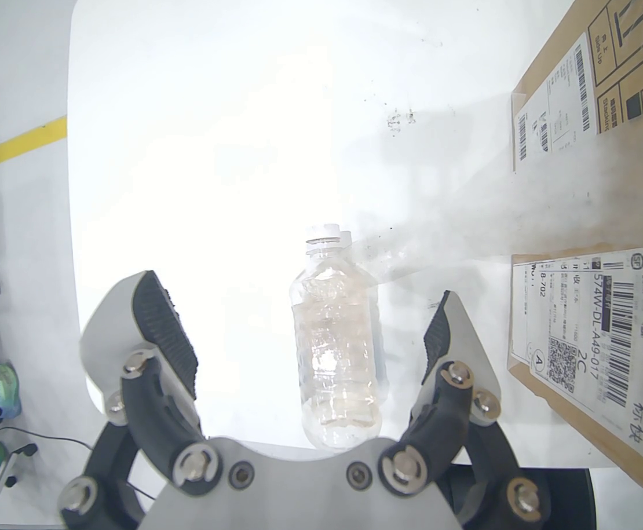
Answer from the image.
**Question:** Between the point at (92, 500) and the point at (346, 113), which is nearer the lens?
**Answer:** the point at (92, 500)

**Question:** Which one's further back, the point at (112, 433) or the point at (42, 112)?
**Answer:** the point at (42, 112)

**Question:** What's the depth of the point at (322, 101) in this frame?
**Answer:** 26.6 cm

**Question:** Is the point at (523, 256) farther from the camera than the point at (296, 91)?
**Answer:** no

**Question:** Estimate the true distance between the point at (296, 91) and the point at (523, 256).
**Answer:** 24.6 cm

**Question:** what's the real distance the point at (346, 113) to the point at (112, 433)
**Answer:** 28.1 cm

